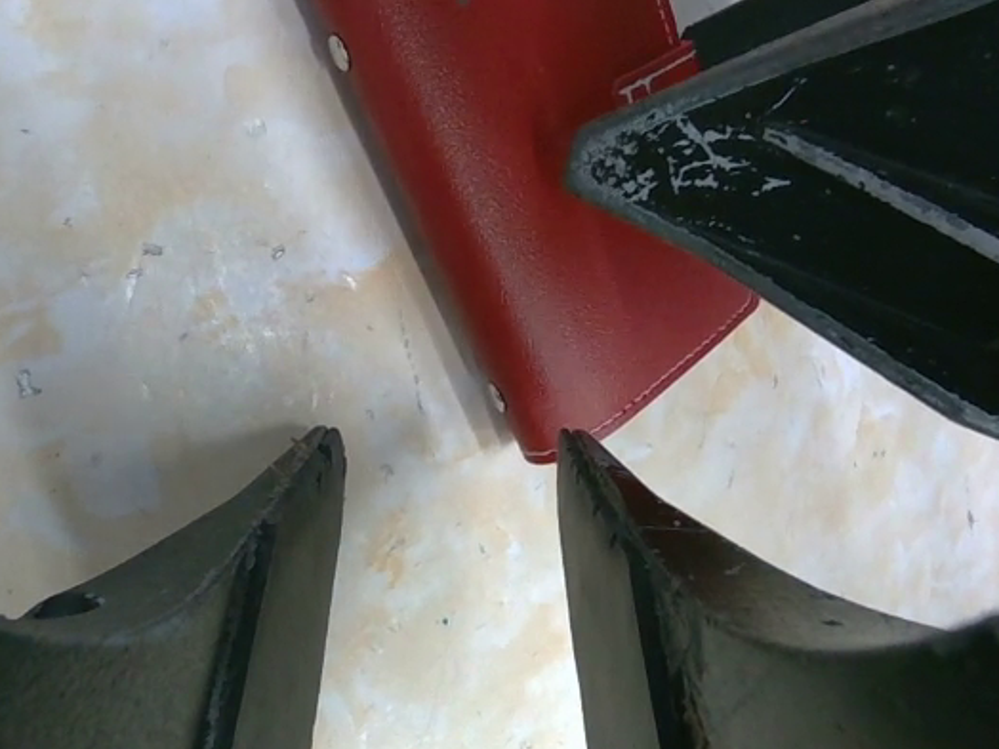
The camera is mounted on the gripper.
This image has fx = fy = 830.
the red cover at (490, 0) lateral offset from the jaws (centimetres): 0.8 right
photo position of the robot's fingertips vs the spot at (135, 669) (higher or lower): higher
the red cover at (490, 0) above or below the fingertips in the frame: above
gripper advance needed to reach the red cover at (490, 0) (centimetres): 6.1
